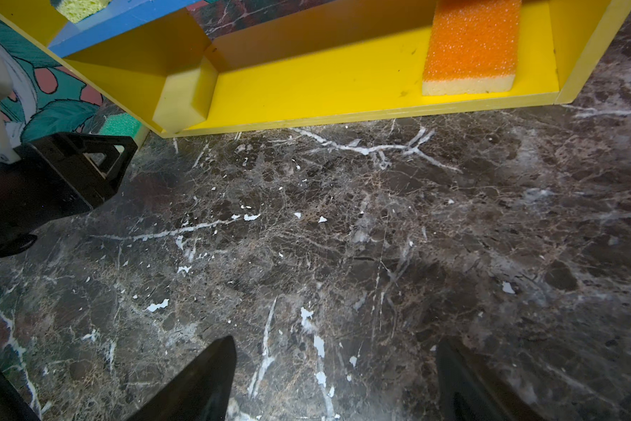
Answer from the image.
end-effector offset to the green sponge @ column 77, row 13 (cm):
25.0 left / 14.9 up / 23.7 forward
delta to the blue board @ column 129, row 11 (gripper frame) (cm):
16.9 left / 14.1 up / 19.2 forward
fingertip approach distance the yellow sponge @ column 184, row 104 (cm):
30.3
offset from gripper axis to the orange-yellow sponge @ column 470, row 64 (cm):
11.5 right / 10.3 up
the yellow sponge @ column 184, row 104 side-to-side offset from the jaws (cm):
20.5 left
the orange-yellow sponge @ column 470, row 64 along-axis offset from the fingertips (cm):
16.4
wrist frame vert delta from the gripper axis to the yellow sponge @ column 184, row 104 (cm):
6.6 up
